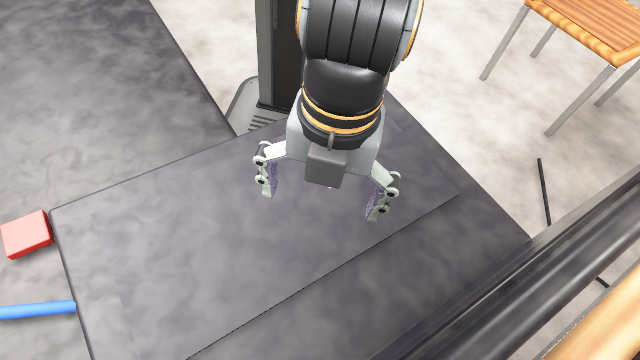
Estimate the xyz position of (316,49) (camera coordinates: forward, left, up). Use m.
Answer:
(0.217, 0.002, 0.078)

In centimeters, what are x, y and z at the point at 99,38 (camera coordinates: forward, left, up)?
(72.9, 44.5, 28.5)

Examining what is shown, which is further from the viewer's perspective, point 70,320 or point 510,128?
point 510,128

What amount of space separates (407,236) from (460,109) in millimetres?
1458

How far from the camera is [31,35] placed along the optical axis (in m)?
0.713

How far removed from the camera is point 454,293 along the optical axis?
498 mm

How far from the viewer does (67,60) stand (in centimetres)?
68.7

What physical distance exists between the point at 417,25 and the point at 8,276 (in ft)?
1.862

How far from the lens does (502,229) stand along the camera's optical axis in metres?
0.562

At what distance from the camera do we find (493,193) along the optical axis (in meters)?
1.543

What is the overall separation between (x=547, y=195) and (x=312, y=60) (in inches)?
65.83

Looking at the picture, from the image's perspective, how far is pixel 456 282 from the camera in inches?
19.97

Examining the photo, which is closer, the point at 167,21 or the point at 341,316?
the point at 341,316

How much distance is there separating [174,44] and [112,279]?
0.498 meters

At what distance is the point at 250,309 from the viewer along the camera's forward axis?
0.455 meters

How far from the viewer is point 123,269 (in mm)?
465

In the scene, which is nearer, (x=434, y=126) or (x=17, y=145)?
(x=17, y=145)

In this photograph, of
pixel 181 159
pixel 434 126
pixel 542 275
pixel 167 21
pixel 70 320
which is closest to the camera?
pixel 542 275

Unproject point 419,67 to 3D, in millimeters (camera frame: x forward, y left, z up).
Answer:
(1953, -538, 608)

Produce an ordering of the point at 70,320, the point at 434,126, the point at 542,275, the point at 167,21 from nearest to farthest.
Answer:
1. the point at 542,275
2. the point at 70,320
3. the point at 434,126
4. the point at 167,21

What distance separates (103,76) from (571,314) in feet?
5.205

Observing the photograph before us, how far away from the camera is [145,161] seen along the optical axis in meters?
0.583

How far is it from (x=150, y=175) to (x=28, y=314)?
22.4cm
